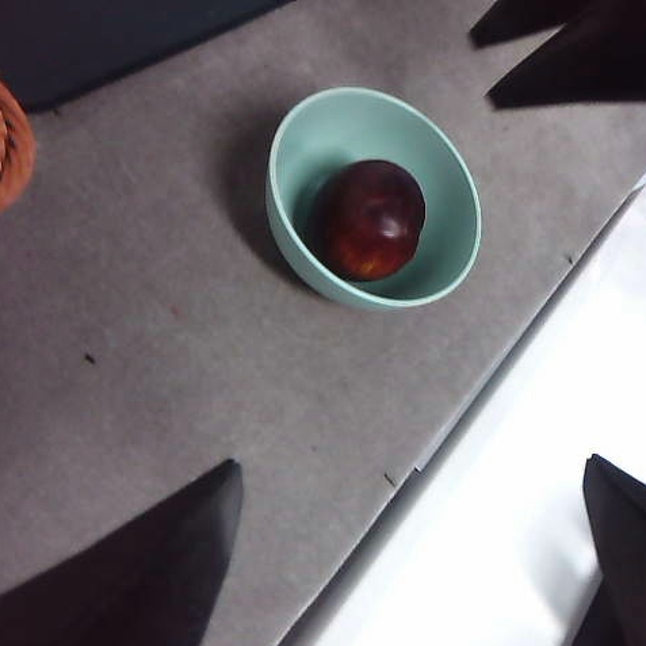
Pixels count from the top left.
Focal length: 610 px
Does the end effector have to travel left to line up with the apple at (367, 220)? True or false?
true
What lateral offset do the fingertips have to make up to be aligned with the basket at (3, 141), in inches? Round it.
It comes to 6 in left.
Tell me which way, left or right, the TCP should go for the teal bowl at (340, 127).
Hmm, left.
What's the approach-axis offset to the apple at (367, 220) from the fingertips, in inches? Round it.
8 in from the fingertips.
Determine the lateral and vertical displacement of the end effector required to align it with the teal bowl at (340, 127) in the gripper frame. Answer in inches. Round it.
Move the gripper 2 in left and 2 in up.
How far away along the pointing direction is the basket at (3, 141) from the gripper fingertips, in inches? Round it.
That'd be 5 in.
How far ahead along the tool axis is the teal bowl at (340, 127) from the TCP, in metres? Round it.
The teal bowl at (340, 127) is 0.26 m ahead.
